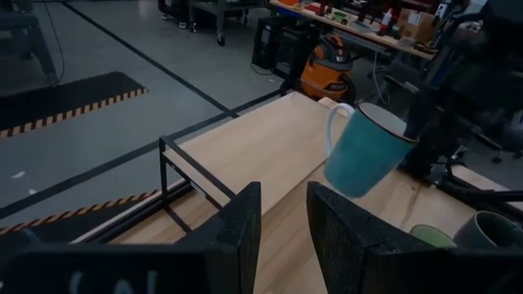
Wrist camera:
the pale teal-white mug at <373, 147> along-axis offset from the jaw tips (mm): 226
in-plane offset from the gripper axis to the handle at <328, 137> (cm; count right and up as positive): (+11.7, -10.1)
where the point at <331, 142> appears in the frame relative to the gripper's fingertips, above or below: above
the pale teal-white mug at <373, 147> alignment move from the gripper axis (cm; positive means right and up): (+13.1, -5.8)
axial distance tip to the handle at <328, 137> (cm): 40.7
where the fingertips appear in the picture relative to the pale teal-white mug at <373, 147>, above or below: below
